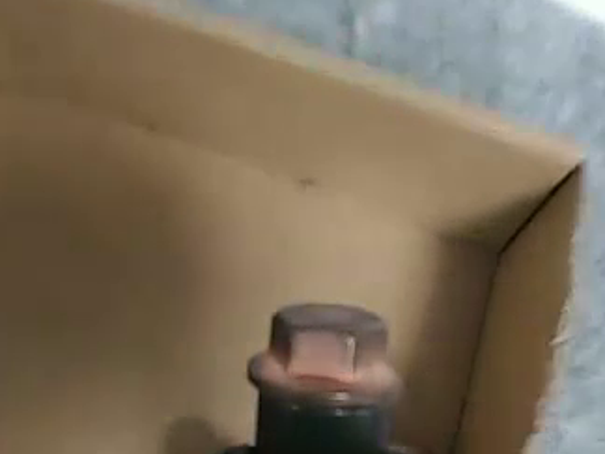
Tell me how far into the scene the point at (x=241, y=71) sits, measured from the camera.
The range from the camera to the point at (x=241, y=71) is 0.185 meters.
What is the depth value of the point at (x=260, y=322)?
From the lens, the point at (x=260, y=322) is about 0.209 meters away.
I'd like the distance from the camera to the point at (x=47, y=193).
The camera is separated from the point at (x=47, y=193) by 0.216 meters.
What's nearer the camera in this picture, the point at (x=540, y=10) or the point at (x=437, y=398)?
Between the point at (x=540, y=10) and the point at (x=437, y=398), the one that comes first in depth is the point at (x=437, y=398).
